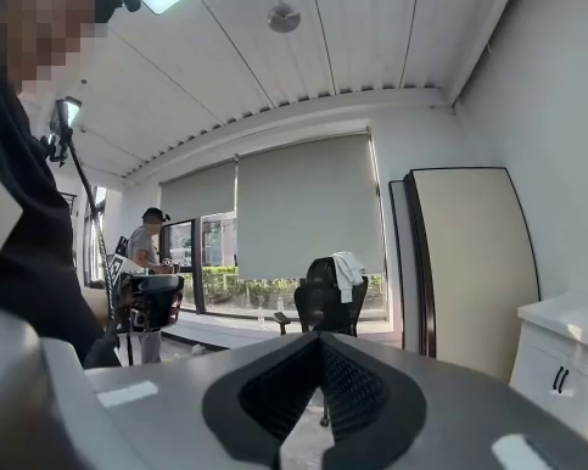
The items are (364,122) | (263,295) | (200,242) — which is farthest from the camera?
(200,242)

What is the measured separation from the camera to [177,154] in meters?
2.657

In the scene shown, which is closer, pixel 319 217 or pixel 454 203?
pixel 454 203

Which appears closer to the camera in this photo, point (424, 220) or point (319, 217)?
point (424, 220)

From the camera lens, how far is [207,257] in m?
2.733

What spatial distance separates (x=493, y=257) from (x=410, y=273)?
0.675 m

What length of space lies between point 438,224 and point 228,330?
8.198ft

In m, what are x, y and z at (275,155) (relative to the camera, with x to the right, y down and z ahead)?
(-0.257, -1.053, 2.361)

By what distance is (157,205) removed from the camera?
10.380 feet

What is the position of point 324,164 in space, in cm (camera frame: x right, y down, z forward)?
(35.1, -84.7, 212.4)

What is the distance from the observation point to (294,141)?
2.266 meters

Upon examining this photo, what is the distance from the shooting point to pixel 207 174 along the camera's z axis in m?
2.761

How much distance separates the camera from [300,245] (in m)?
2.122

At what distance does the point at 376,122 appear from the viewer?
178.3cm

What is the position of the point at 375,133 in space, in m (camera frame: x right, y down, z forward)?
(0.875, -1.149, 1.781)

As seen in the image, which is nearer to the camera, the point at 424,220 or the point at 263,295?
the point at 424,220

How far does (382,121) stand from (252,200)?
73.18 inches

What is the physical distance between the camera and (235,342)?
208.5 cm

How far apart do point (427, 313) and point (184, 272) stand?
10.934 ft

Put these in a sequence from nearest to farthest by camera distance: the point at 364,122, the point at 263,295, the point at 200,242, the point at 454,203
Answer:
1. the point at 454,203
2. the point at 364,122
3. the point at 263,295
4. the point at 200,242

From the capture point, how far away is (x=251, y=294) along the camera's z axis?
2399 mm

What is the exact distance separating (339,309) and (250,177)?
2.062 m

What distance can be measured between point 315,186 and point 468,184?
154.8 centimetres
